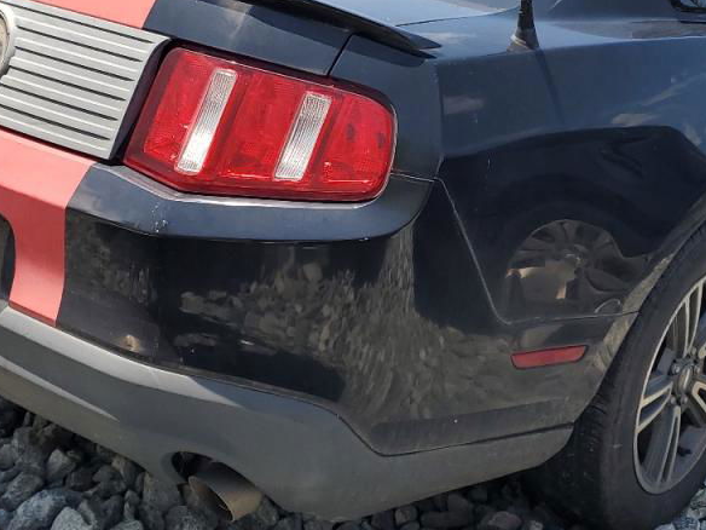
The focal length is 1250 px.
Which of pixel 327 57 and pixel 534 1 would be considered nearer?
pixel 327 57

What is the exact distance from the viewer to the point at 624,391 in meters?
2.54

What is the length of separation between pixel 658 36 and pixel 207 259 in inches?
43.3

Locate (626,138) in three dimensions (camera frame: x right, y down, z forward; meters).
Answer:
(0.52, -0.24, 2.35)

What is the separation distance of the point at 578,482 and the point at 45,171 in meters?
1.25

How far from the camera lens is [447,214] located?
6.72 ft

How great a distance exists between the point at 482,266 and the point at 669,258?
0.55m

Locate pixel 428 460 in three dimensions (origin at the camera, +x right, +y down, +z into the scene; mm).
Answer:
(135, 345, 2233)

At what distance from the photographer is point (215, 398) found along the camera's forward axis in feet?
6.76

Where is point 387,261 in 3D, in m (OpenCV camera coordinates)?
(0.06, -0.01, 2.02)

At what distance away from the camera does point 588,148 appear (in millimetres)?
2273

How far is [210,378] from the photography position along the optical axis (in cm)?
207

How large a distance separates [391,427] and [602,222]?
0.56m

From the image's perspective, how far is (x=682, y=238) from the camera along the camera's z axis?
2501 millimetres

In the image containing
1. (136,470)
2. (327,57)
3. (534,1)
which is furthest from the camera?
(136,470)

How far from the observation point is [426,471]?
2245mm

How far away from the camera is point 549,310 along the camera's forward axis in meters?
2.27

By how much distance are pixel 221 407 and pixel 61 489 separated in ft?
2.85

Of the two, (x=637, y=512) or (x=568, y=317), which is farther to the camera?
(x=637, y=512)

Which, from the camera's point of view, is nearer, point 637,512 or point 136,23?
point 136,23

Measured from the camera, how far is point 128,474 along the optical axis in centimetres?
286

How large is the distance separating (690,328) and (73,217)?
4.60 ft

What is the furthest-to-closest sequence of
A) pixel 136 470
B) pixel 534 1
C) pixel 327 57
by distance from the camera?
pixel 136 470, pixel 534 1, pixel 327 57
